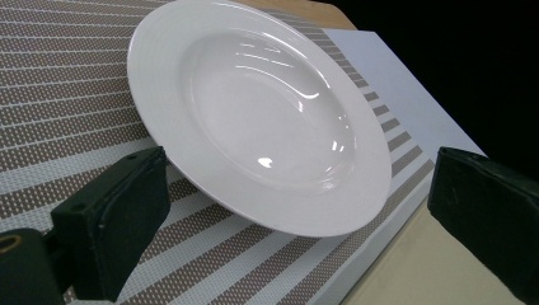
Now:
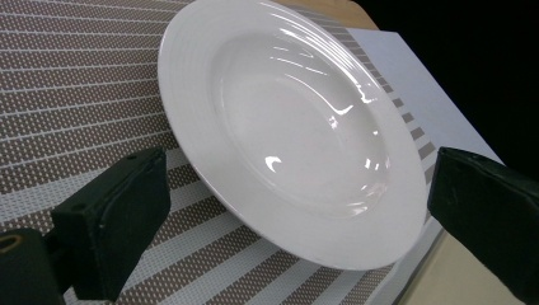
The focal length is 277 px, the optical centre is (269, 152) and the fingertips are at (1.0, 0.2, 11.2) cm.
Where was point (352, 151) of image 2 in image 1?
[320, 136]
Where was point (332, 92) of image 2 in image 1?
[299, 82]
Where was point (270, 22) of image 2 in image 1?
[237, 22]
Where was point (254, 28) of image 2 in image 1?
[221, 27]
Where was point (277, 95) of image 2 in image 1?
[245, 87]
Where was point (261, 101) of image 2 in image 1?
[229, 92]
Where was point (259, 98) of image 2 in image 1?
[227, 90]
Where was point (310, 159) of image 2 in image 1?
[278, 142]
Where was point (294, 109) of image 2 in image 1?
[262, 99]
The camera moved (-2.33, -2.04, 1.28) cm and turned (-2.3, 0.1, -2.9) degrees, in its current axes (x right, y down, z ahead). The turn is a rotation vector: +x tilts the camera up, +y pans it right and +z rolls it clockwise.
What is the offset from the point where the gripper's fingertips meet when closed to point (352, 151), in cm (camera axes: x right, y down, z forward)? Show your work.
Same point in image 1: (320, 136)
Lens distortion: small
Corrected for the turn = (320, 136) rotated by (2.3, -0.1, 2.9) degrees = (321, 127)
Disparity in x = 321 - 352 = -31 px
Pixels from centre = 321 - 269 = 52 px
Depth = (focal length * move right - pixels from centre * move ahead) / disparity = (277 * (-2.33) - 52 * 1.28) / (-31) = (-645.41 - 66.56) / (-31) = -711.97 / (-31) = 23.0 cm
Right of the camera = (x - centre x) * depth / focal length = (352 - 269) * 23.0 / 277 = 6.9 cm
Down from the camera = (y - centre y) * depth / focal length = (151 - 152) * 23.0 / 277 = -0.1 cm
Offset = (right, down, depth) - fingertips = (6.9, -0.1, 23.0) - (1.0, 0.2, 11.2) = (5.9, -0.3, 11.8) cm
Would the fingertips close on that exact spot? no
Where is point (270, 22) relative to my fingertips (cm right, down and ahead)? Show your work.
Same point in image 1: (237, 22)
Lens distortion: small
Corrected for the turn = (237, 22) rotated by (2.3, -0.1, 2.9) degrees = (243, 7)
Disparity in x = 243 - 270 = -27 px
Pixels from centre = 243 - 269 = -26 px
Depth = (focal length * move right - pixels from centre * move ahead) / disparity = (277 * (-2.33) - (-26) * 1.28) / (-27) = (-645.41 - (-33.28)) / (-27) = -612.13 / (-27) = 22.7 cm
Right of the camera = (x - centre x) * depth / focal length = (270 - 269) * 22.7 / 277 = 0.1 cm
Down from the camera = (y - centre y) * depth / focal length = (22 - 152) * 22.7 / 277 = -10.7 cm
Offset = (right, down, depth) - fingertips = (0.1, -10.7, 22.7) - (1.0, 0.2, 11.2) = (-0.9, -10.9, 11.5) cm
Would the fingertips close on that exact spot? no
